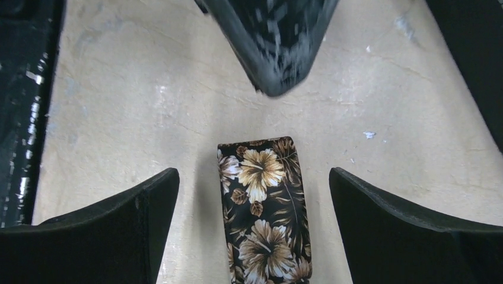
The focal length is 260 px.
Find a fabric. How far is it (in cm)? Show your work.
Position in the image: (267, 239)
Edges: (224, 218), (305, 208)
Size in pixels = √((305 - 224)² + (218 - 208)²) = 82 px
Real size ≈ 4.2 cm
Distance = focal length × real size / size in pixels = 260 × 4.2 / 82 = 13.3 cm
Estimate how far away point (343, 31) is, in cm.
18.8
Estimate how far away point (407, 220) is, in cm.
7.4
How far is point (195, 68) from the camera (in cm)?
18.2
